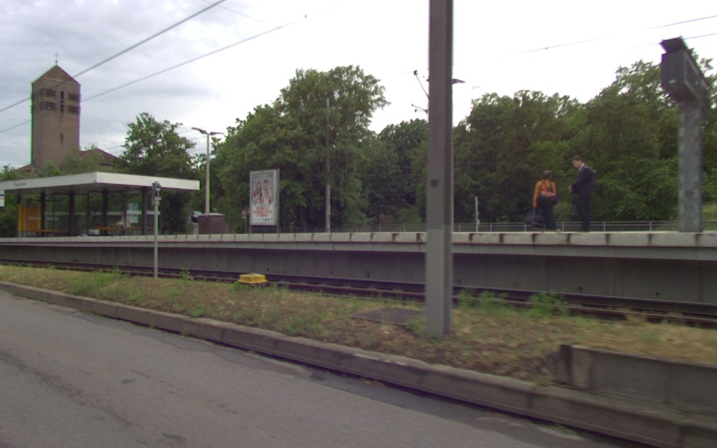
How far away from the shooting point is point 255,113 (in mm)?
44827

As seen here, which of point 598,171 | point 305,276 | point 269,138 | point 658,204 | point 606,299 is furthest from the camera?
point 658,204

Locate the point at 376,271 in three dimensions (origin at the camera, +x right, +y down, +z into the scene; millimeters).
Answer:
(416, 1082, 12146)

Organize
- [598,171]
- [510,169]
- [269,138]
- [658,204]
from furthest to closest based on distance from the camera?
[510,169], [658,204], [269,138], [598,171]

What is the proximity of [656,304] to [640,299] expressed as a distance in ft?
0.70

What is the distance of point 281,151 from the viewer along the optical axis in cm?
3911

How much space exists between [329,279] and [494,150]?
4601 centimetres

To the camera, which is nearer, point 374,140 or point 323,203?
point 374,140

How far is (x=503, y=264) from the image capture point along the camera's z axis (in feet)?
33.6

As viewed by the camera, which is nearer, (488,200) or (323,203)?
(323,203)

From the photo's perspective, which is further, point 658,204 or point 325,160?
point 658,204

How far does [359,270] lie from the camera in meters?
12.5

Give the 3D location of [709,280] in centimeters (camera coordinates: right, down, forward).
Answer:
(547, 85, 826)

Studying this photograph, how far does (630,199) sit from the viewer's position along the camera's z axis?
44.8 meters

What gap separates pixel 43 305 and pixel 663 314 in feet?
34.1

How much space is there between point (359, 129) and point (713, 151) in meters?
43.2

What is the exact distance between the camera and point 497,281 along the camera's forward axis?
10349mm

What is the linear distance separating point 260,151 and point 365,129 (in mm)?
11805

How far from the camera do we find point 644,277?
8754mm

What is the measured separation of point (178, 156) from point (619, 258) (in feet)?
199

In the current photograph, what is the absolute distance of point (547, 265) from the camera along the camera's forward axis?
9.73 meters

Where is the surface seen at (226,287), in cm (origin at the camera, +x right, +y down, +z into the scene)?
(-233, 109, 904)

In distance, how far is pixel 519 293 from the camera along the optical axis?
865 centimetres
